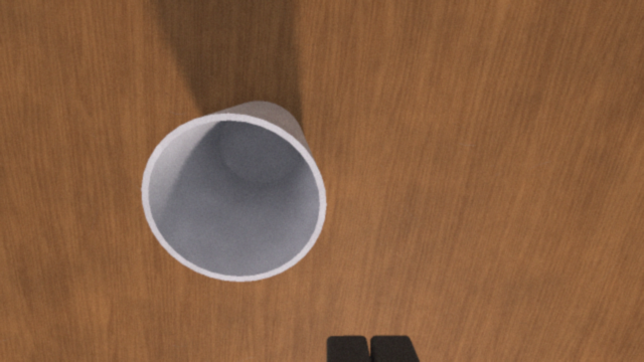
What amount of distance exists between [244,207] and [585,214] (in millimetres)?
248

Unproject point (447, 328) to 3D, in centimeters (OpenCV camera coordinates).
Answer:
(10.3, 12.2, 34.5)

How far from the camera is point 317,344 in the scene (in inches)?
13.74

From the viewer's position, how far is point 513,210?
0.31 meters

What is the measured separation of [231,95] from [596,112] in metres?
0.24

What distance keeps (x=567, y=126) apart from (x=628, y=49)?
0.188 feet

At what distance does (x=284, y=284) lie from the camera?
12.88 inches

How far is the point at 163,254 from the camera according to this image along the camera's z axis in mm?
316

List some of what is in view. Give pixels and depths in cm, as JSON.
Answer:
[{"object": "cup", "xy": [235, 193], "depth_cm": 27.1}]

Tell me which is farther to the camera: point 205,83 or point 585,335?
point 585,335

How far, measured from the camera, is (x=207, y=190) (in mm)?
251

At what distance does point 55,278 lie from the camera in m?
0.32

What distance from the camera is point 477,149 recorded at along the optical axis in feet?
0.95

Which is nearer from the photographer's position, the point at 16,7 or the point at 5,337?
the point at 16,7

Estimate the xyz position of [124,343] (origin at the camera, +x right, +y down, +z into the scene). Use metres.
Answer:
(-0.163, 0.134, 0.346)

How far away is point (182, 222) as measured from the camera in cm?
21.7

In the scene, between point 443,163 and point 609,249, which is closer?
point 443,163

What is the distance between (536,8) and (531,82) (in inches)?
1.78
